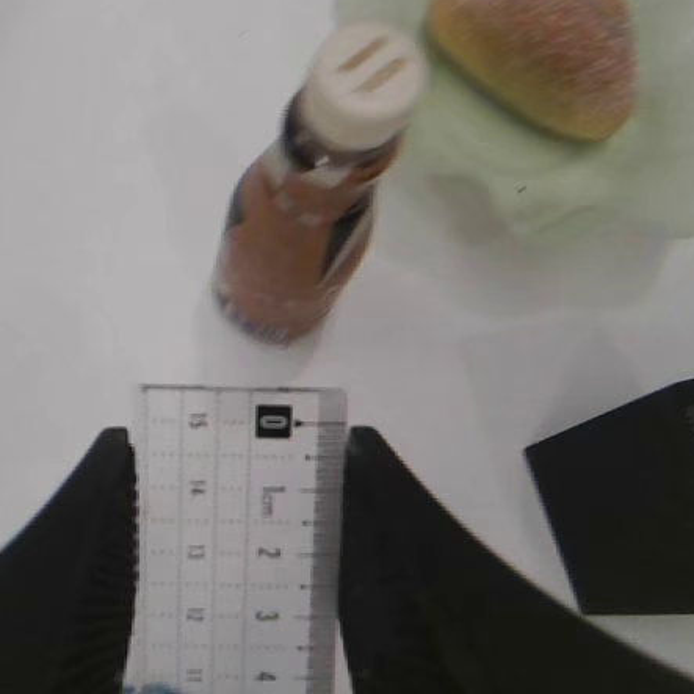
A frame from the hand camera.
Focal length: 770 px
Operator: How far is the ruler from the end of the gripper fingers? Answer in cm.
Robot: 1.2 centimeters
